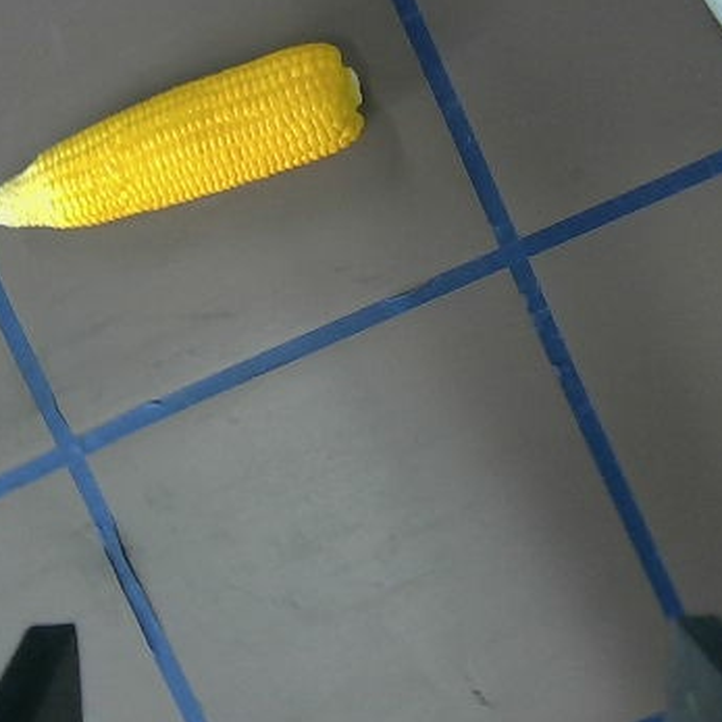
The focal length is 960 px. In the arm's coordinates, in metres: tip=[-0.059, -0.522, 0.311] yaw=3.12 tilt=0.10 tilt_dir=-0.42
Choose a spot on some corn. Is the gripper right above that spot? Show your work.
Corn: at (273, 115)
Where the gripper would land: (376, 373)
Offset right in the image ≈ -0.044 m
Offset up in the image ≈ 0.120 m
Image right, in the arm's axes = (cos(yaw), sin(yaw)) = (cos(3.12), sin(3.12)) = (-1.000, 0.022)
Image up, in the arm's axes = (-sin(yaw), cos(yaw)) = (-0.022, -1.000)
Move = offset right × image right + offset up × image up = -0.044 × (-1.000, 0.022) + 0.120 × (-0.022, -1.000) = (0.041, -0.121) m
Goal = tip + move = (-0.059, -0.522) + (0.041, -0.121) = (-0.018, -0.643) m
Distance to move = √(0.041² + (-0.121)²) = 0.128 m
Lined up (within 0.02 m)? 0.128 ≥ 0.02, so no
